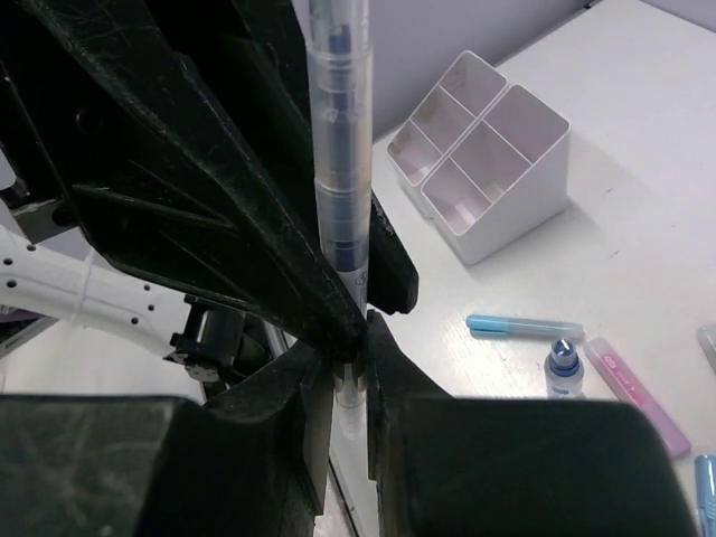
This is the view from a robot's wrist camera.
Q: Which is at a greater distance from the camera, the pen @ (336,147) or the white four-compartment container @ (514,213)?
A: The white four-compartment container, it's more distant.
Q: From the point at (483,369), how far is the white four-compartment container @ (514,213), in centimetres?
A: My estimate is 17.5 centimetres.
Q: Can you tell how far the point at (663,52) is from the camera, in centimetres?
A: Its depth is about 59.7 centimetres.
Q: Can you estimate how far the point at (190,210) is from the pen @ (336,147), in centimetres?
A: They're about 4.2 centimetres apart.
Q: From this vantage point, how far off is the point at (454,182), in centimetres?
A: Estimated at 55.2 centimetres.
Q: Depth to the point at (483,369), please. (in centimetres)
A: It's 47.1 centimetres away.
